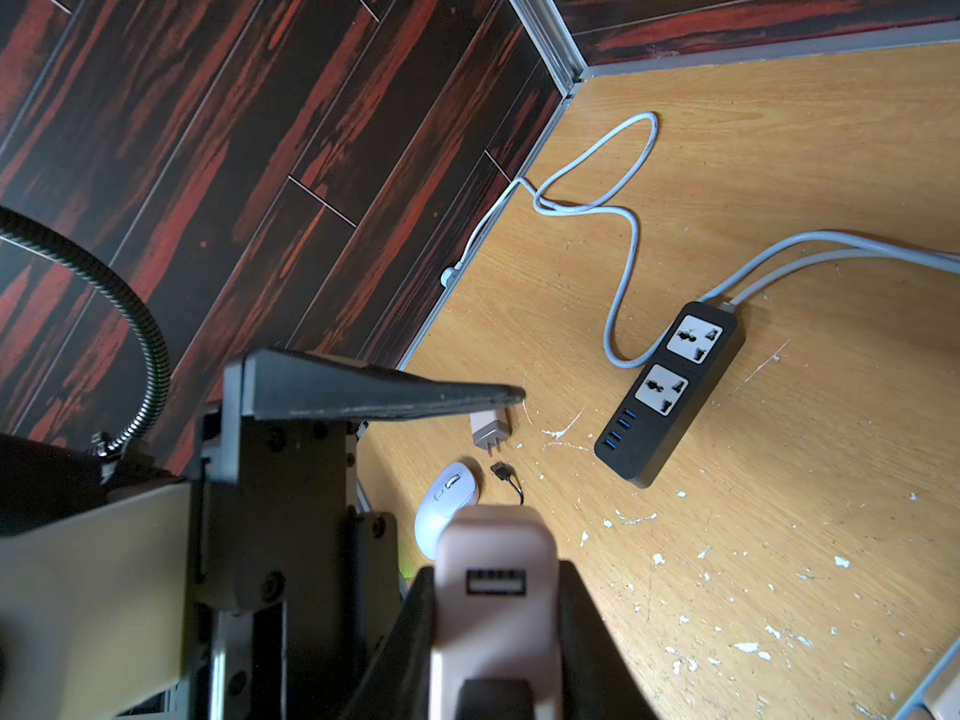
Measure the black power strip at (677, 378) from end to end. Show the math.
Actual size ≈ 15.7 cm
Endpoints: (616, 472), (723, 309)
Size in the image = √((723 − 616)² + (472 − 309)²) = 195 px
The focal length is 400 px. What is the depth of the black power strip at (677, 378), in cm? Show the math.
Distance = focal length × actual size / size in the image = 400 × 15.7 / 195 = 32.2 cm
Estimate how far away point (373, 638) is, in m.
0.13
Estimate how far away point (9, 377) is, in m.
0.48
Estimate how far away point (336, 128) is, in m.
0.56
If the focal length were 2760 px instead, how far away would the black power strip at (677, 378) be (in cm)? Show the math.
Distance = focal length × actual size / size in the image = 2760 × 15.7 / 195 = 222.2 cm
